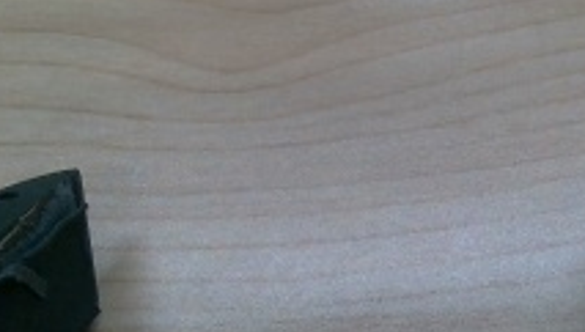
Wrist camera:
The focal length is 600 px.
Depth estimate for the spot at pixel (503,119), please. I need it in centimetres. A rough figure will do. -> Approximately 14cm
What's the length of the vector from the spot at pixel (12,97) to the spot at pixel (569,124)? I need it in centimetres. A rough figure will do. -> Approximately 13cm
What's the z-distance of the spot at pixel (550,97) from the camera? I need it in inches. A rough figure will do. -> Approximately 6in
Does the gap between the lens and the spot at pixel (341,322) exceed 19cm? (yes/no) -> No
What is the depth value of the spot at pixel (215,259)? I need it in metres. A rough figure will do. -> Approximately 0.13m
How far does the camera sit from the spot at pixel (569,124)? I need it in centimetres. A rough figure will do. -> Approximately 14cm
